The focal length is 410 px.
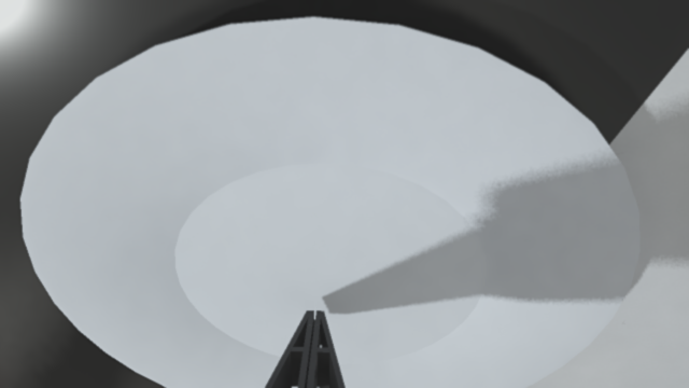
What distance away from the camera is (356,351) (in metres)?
0.190

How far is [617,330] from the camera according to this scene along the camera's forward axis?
0.180 metres

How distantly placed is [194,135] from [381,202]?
5.9 cm

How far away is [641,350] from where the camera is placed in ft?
0.623

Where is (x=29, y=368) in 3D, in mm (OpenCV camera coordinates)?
(-169, 93, 219)

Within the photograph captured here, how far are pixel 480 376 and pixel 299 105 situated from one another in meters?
0.152

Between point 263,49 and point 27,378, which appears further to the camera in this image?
point 27,378

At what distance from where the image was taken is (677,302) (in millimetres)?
166

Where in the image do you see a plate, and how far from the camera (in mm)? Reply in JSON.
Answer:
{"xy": [329, 210], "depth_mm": 134}

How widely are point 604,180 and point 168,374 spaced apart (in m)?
0.193

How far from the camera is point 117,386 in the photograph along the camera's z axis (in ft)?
0.753

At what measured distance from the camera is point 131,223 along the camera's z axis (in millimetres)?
133

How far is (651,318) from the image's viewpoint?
0.174m

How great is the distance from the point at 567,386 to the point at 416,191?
16.3 centimetres

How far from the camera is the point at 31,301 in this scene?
7.07 inches

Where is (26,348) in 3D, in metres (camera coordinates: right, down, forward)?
(-0.160, 0.078, 0.206)

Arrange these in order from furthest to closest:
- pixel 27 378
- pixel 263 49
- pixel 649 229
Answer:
pixel 27 378
pixel 649 229
pixel 263 49
